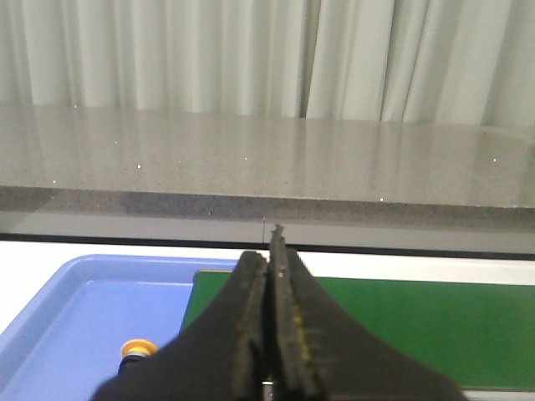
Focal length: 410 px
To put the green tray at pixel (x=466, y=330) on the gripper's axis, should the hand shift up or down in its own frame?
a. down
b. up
a

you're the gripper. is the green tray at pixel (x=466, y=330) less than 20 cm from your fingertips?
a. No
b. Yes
a

